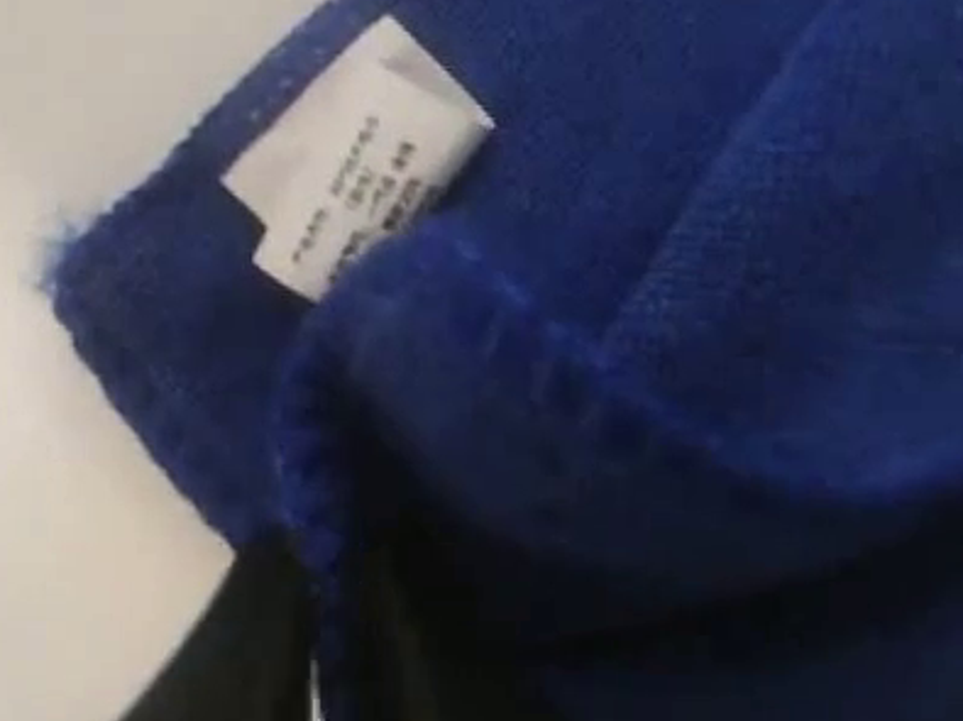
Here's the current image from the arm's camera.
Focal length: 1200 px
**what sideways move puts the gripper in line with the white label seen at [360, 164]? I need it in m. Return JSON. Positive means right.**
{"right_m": 0.003}

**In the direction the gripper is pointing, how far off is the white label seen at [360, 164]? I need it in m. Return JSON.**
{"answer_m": 0.026}

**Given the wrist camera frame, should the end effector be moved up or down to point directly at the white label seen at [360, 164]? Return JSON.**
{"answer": "up"}

